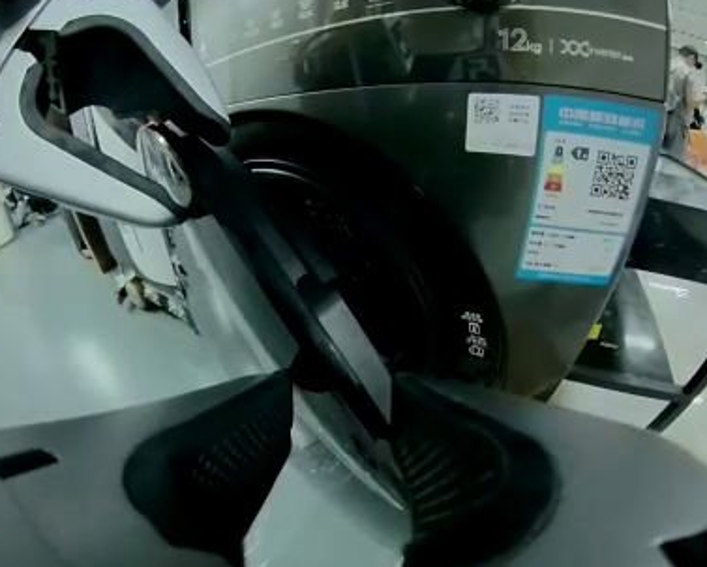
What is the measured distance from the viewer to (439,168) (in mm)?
163

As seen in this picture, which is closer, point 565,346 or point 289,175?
point 565,346

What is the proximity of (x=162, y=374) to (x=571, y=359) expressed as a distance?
48.37 inches

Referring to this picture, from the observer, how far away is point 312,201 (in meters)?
0.236

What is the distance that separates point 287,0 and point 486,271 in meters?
0.242

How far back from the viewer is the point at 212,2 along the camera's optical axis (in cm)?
16.2

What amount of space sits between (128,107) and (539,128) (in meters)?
0.232

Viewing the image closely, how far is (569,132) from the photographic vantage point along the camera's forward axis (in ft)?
0.388

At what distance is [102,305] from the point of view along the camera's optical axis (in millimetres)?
1257

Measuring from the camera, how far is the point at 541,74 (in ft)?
0.357

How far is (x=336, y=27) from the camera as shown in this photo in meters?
0.138

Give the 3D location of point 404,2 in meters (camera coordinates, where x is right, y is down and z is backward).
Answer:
(0.032, -0.159, -0.114)

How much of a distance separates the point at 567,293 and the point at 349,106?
19.5cm

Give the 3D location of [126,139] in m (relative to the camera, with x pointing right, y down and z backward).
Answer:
(-0.599, -0.353, -0.553)

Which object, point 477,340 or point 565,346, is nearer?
point 565,346

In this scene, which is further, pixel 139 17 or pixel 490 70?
pixel 490 70

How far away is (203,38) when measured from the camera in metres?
0.188

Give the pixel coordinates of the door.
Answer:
[315, 293]
